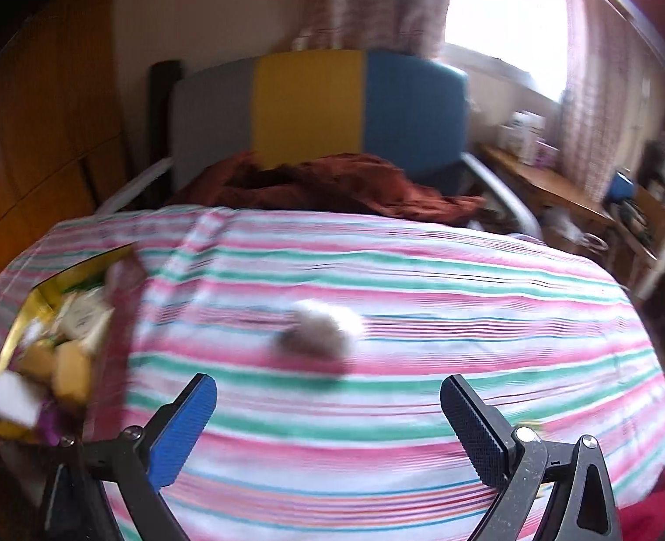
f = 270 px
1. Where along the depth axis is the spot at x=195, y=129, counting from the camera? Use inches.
33.6
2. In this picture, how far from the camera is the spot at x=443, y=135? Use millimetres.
813
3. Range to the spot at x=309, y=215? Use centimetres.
44.7
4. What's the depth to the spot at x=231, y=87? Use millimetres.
780
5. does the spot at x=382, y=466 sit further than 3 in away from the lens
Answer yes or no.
yes
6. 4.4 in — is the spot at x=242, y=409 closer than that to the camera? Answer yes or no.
no
